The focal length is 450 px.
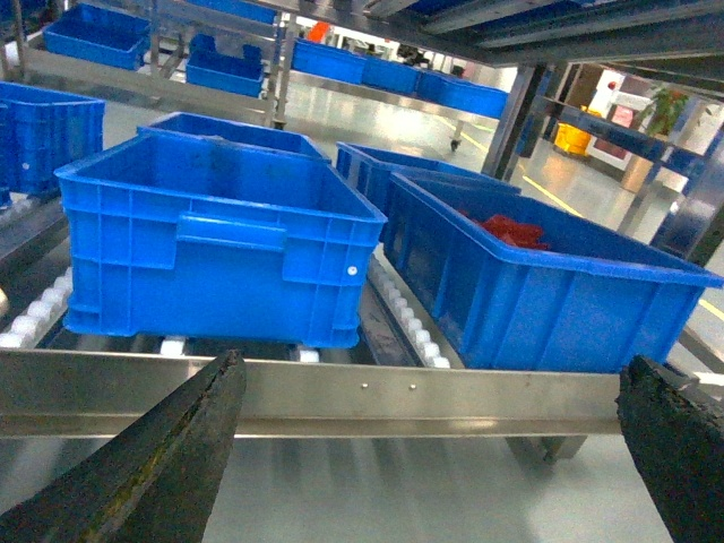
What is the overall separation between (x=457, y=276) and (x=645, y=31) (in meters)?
0.51

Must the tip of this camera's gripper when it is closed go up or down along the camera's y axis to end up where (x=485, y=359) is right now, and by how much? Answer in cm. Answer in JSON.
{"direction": "down", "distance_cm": 7.3}

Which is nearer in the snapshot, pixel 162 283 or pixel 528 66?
pixel 162 283

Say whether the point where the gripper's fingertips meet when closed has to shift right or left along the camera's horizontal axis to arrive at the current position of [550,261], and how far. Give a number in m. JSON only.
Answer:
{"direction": "right", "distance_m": 0.187}

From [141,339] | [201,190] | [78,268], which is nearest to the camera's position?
[78,268]

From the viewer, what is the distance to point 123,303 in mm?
453

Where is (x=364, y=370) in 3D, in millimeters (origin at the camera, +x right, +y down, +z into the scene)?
(-5, 89, 457)

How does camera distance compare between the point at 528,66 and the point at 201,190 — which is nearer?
the point at 201,190

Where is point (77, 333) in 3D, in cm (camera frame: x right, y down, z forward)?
(-29.5, 5.2, 45.5)

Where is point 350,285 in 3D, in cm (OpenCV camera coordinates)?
(-2.2, 0.4, 50.4)

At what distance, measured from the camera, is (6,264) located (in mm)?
579

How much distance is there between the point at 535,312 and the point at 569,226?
0.39 m

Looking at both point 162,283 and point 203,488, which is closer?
point 203,488

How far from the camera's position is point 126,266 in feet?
1.43

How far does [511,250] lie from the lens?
490 millimetres

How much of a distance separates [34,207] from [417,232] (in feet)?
2.26

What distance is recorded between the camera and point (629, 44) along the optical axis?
0.75 metres

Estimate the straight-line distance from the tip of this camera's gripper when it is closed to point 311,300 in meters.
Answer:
0.41

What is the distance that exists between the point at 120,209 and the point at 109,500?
0.41 m

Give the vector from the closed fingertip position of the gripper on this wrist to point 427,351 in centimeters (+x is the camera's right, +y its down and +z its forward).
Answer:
(6.4, 6.7, 48.2)

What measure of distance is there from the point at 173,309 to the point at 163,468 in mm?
435

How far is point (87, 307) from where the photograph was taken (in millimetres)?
443

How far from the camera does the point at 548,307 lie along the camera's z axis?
1.771ft

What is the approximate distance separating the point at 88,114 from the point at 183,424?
3.899ft

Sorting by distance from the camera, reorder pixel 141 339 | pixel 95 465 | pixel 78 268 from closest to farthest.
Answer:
pixel 95 465 → pixel 78 268 → pixel 141 339

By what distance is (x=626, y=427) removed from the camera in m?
0.09

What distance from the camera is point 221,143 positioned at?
0.81m
